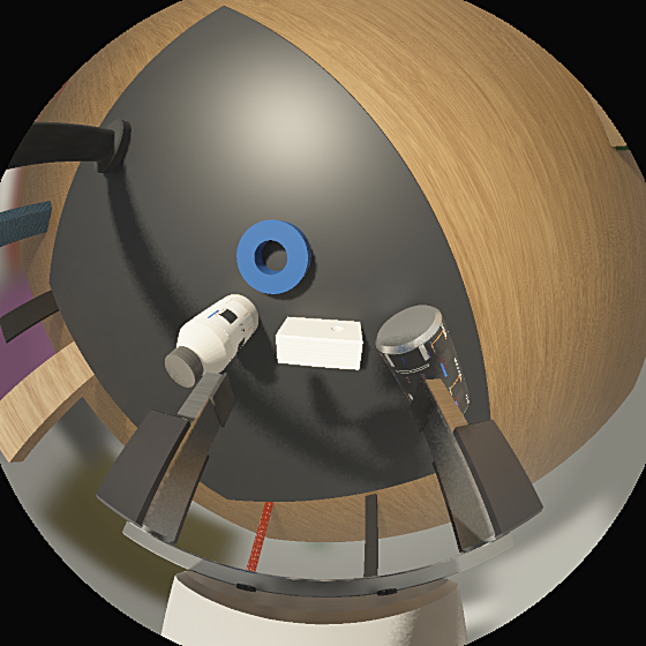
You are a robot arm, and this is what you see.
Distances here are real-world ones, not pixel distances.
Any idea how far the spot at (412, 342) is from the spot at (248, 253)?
16.0 cm
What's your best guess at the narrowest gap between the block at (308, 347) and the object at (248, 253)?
3.1 cm
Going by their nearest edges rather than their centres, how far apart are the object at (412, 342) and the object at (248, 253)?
8.7 cm
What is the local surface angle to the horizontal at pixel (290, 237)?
0 deg
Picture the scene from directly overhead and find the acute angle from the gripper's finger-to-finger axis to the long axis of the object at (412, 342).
54 deg
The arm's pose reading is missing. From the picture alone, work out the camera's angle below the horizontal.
65 deg
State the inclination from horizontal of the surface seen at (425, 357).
3 deg
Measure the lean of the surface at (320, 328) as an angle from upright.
0 deg
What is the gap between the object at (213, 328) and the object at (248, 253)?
2.4 cm
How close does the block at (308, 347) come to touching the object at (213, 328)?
3.3 cm
